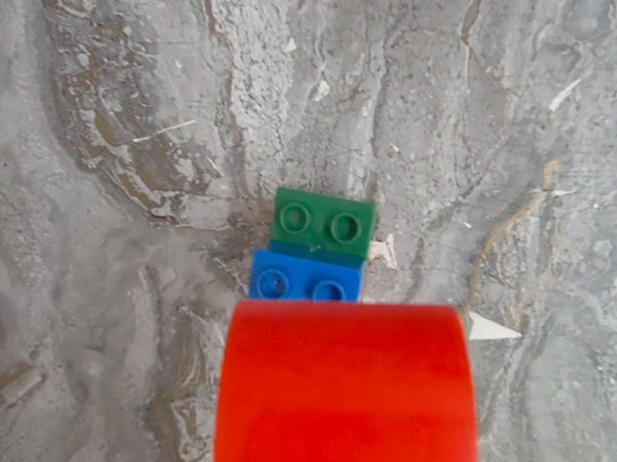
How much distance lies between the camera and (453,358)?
0.245 feet

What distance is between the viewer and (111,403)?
23.9 cm

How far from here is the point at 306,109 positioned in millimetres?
214

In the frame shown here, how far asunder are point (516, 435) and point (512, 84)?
4.82 inches

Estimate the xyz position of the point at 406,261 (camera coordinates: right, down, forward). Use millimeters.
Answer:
(37, 11, 213)

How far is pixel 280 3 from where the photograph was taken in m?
0.212

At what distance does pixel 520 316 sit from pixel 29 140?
20.2 centimetres

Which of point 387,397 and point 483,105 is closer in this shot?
point 387,397

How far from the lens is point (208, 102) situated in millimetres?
220

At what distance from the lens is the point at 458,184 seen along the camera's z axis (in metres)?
0.207

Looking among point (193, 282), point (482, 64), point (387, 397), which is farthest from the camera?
point (193, 282)

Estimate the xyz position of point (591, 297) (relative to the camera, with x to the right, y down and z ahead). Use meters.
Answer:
(0.104, 0.023, 0.203)

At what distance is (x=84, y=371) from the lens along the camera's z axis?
240 mm

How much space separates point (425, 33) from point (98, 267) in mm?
153

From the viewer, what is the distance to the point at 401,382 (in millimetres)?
73

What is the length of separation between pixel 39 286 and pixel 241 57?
12.0 cm

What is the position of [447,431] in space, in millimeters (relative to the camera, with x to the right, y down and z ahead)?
(17, 23, 70)

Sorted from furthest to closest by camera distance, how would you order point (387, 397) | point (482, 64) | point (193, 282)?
point (193, 282), point (482, 64), point (387, 397)

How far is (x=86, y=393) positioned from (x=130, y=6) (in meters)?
0.147

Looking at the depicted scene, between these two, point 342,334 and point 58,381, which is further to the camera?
point 58,381

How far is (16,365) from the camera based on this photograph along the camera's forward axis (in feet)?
0.804

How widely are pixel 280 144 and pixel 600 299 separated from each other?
0.426ft
